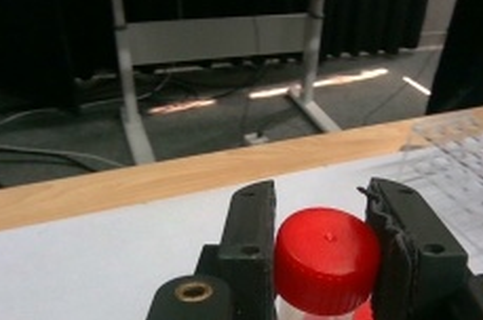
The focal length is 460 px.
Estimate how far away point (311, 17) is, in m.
1.762
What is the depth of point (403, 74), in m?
2.386
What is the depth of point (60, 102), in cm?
158.8
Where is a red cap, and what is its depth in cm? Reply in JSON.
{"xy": [325, 241], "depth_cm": 8.9}
